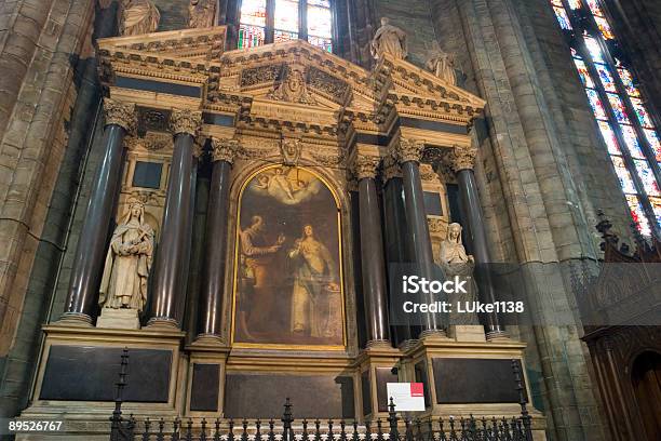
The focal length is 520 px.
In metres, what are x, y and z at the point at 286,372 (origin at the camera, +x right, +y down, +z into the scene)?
(-0.80, 2.78, 9.52)

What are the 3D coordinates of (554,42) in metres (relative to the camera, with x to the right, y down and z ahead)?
(7.02, -5.56, 16.28)

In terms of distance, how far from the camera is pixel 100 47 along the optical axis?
32.2ft

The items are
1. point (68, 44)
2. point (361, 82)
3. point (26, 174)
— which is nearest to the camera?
point (26, 174)

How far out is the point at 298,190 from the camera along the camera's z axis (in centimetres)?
1138

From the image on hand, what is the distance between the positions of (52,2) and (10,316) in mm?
6517

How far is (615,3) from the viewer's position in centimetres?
1823

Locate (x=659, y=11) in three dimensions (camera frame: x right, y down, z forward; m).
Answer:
(11.26, -7.15, 17.80)

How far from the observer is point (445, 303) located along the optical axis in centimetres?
945

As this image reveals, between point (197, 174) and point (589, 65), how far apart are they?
1307 cm

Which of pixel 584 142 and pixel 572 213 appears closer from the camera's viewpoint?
pixel 572 213

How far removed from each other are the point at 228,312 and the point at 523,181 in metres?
6.91

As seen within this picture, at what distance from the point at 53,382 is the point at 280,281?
4.26 m

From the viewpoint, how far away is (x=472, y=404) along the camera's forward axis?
841 centimetres

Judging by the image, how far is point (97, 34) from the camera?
1162 cm

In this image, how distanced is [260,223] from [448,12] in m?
9.25

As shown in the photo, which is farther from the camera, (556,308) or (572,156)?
(572,156)

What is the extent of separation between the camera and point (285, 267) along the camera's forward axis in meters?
10.4

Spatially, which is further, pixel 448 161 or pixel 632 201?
pixel 632 201

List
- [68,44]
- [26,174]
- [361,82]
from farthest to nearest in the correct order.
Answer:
1. [361,82]
2. [68,44]
3. [26,174]

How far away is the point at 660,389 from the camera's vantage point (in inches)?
314

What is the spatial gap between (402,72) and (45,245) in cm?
801

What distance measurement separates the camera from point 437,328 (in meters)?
9.15
